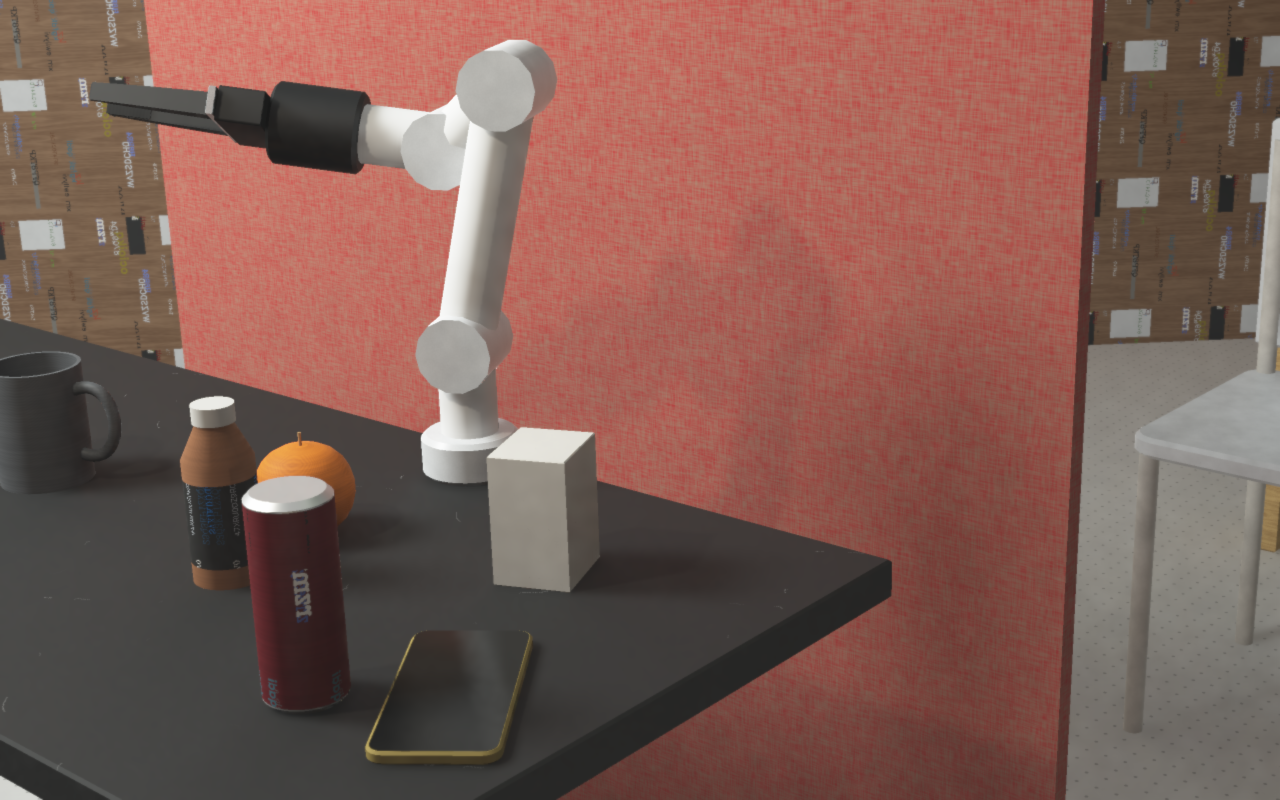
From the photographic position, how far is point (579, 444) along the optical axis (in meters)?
1.22

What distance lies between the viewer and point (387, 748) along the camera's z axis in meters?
1.00

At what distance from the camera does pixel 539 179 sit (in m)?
1.73

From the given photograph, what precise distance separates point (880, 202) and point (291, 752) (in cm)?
71.5

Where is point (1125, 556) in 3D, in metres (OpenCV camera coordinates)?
(0.885, 0.285, 3.249)

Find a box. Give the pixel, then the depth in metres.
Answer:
[543, 509], 1.199 metres

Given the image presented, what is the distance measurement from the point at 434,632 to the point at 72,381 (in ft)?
1.51

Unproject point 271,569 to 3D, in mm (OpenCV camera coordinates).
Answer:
(-212, 97, 1024)

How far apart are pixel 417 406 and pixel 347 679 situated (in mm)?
882

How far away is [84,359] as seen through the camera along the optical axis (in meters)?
1.80

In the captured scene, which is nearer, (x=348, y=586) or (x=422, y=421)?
(x=348, y=586)

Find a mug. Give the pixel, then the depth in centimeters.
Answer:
[49,423], 141.7 centimeters

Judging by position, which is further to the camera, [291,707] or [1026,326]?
[1026,326]

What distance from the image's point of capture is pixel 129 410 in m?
1.63

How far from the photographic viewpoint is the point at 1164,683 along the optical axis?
9.086 feet

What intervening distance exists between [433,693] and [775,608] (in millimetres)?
247

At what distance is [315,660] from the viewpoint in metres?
1.04

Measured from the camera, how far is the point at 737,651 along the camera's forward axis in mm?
1124

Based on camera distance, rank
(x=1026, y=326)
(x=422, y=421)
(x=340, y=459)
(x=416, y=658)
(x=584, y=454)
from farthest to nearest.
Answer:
(x=422, y=421)
(x=1026, y=326)
(x=340, y=459)
(x=584, y=454)
(x=416, y=658)
